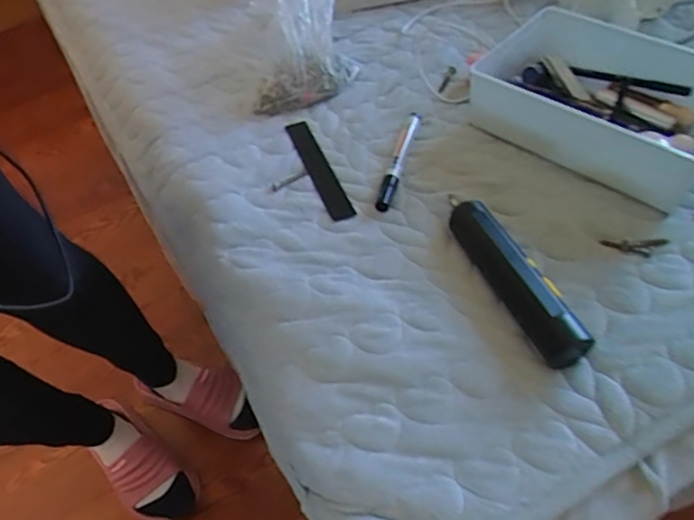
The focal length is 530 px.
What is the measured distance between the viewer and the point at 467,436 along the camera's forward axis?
0.356 meters

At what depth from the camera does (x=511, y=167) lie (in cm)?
52.0

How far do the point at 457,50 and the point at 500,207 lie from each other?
0.789 feet

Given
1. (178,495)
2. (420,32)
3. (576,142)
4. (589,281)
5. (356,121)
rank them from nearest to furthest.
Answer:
(589,281) < (576,142) < (356,121) < (420,32) < (178,495)

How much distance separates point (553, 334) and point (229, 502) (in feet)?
1.994

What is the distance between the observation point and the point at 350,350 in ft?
1.320

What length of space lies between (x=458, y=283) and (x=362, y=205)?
4.84 inches

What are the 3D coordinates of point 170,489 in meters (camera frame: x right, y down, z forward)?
(-0.261, 0.339, 0.754)

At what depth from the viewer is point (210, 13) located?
736 mm

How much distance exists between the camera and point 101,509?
2.576 ft

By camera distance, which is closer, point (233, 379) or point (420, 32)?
point (420, 32)

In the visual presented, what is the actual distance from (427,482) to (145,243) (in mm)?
848

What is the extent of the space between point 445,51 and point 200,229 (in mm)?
355

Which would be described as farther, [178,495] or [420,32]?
[178,495]

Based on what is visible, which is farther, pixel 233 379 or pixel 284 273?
pixel 233 379

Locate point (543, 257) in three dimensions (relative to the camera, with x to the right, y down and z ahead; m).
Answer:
(0.166, -0.001, 0.451)

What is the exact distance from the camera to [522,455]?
34.4cm

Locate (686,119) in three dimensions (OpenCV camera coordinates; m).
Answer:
(0.328, -0.134, 0.527)

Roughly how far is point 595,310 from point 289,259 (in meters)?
0.253

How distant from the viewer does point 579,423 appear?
0.356m

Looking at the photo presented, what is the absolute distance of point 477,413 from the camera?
1.206 ft

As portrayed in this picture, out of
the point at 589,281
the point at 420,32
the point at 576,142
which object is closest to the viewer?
the point at 589,281

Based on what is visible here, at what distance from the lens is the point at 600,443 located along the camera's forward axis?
1.139 feet
